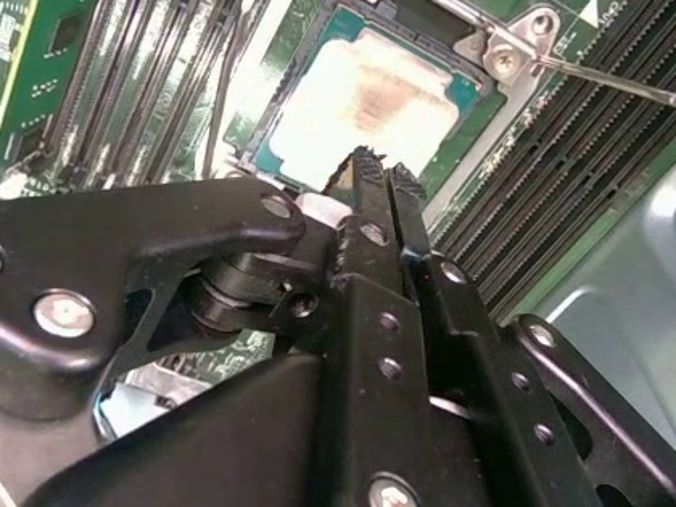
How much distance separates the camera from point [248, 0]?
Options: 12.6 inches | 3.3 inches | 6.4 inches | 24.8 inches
6.4 inches
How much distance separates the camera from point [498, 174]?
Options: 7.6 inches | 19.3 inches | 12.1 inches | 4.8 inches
7.6 inches
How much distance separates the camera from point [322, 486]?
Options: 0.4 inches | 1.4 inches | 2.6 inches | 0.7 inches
2.6 inches
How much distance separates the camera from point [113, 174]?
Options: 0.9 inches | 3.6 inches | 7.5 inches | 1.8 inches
7.5 inches
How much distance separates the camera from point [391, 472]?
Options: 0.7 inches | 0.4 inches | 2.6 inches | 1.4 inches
2.6 inches
